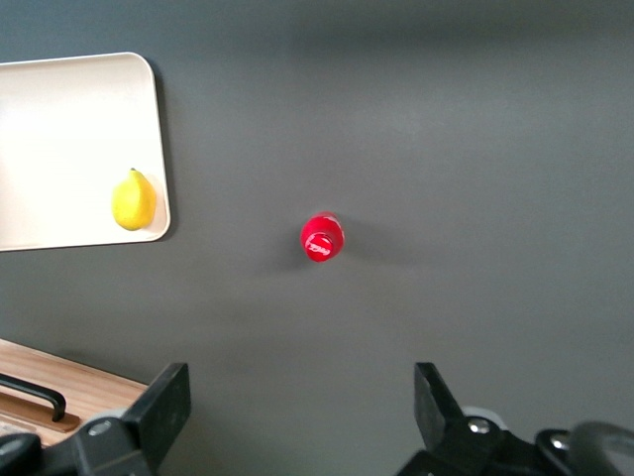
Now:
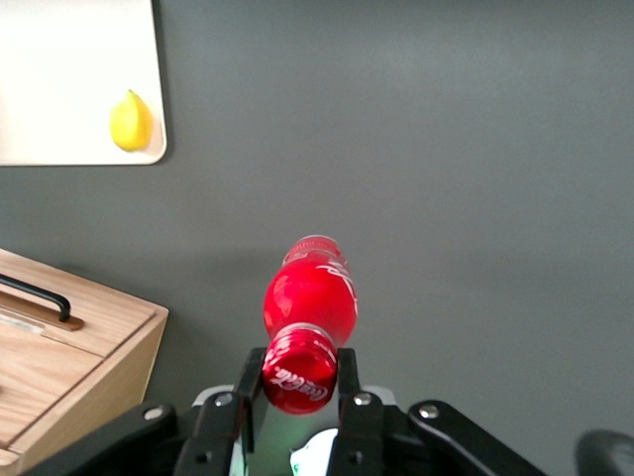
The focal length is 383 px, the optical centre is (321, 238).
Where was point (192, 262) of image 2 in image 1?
[199, 341]
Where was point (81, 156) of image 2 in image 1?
[83, 236]
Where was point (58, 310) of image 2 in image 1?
[52, 408]
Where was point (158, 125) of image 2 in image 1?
[161, 201]
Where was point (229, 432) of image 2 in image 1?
on the gripper
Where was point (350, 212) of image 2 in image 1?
[364, 279]
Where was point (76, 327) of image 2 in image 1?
[71, 427]
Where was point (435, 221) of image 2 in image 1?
[456, 283]
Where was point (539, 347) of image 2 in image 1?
[587, 417]
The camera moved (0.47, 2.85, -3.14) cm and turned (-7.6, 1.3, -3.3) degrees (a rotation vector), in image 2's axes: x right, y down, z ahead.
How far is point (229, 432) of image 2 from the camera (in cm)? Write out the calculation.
Same point in image 1: it moves with the camera, so can't triangulate
Estimated depth ≈ 9.7 cm
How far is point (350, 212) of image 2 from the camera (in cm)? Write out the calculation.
Same point in image 1: (364, 279)
Lens distortion: small
With the camera's turn undone = (364, 279) rotated by (7.6, -1.3, 3.3) degrees = (354, 230)
Shift in y = 230 - 212 = 18 px
Pixels from centre = 230 - 238 = -8 px
Depth = (focal length × move down - pixels from centre × move ahead) / shift = (383 × 2.85 - (-8) × (-3.14)) / 18 = (1091.55 - 25.12) / 18 = 1066.43 / 18 = 59.2 cm
